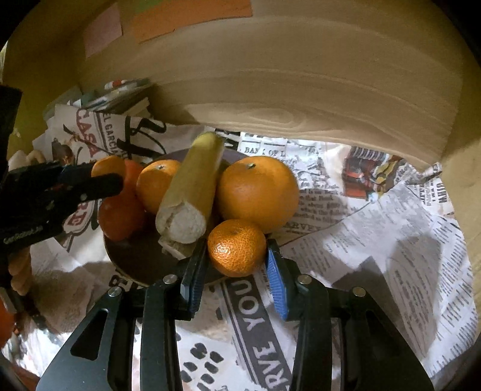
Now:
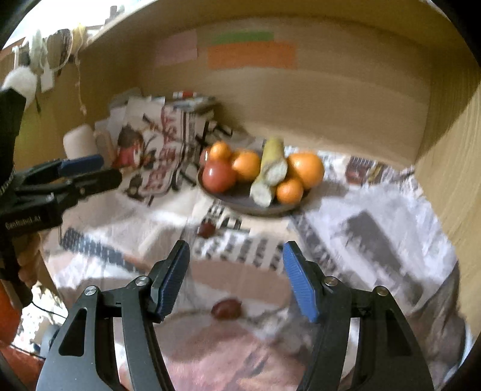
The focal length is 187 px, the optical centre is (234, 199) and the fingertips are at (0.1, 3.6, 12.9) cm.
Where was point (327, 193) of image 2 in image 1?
[311, 218]
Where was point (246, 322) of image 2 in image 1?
out of view
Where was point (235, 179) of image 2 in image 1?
[145, 219]
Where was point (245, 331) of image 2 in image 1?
out of view
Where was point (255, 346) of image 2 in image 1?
out of view
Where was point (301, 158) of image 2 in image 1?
[243, 182]
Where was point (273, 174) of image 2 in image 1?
[180, 227]
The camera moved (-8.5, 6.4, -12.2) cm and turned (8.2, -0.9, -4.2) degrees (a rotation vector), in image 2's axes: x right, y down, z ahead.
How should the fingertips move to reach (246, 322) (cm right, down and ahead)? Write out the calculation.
Same point in image 1: out of view, so can't triangulate
Estimated depth: about 14.1 cm
Right of the camera: about 1.1 cm
Down from the camera: about 11.0 cm
Offset = (right, down, depth) - fingertips = (1.1, 11.0, 14.1) - (0.1, 3.6, 12.9) = (1.0, 7.4, 1.2) cm
If I closed now, would that point be between the fingertips? no
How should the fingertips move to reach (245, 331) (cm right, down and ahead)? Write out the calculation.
Same point in image 1: out of view, so can't triangulate
Estimated depth: about 13.3 cm
Right of the camera: about 0.9 cm
Down from the camera: about 11.5 cm
Offset = (right, down, depth) - fingertips = (0.9, 11.5, 13.3) - (0.1, 3.6, 12.9) = (0.8, 7.9, 0.4) cm
If I closed now, would that point be between the fingertips? no
